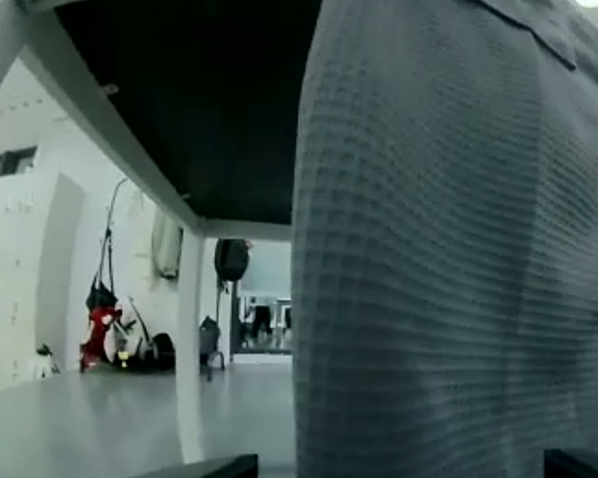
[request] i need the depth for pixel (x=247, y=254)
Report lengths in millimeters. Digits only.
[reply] 2332
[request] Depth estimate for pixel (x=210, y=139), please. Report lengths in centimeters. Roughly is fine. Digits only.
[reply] 49
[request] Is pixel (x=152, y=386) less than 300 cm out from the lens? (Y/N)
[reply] Y.
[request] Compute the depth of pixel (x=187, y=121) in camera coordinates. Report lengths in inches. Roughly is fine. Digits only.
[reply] 17
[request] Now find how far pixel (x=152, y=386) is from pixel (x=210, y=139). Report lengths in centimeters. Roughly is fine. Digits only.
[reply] 183
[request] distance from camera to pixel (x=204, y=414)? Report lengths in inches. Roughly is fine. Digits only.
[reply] 50
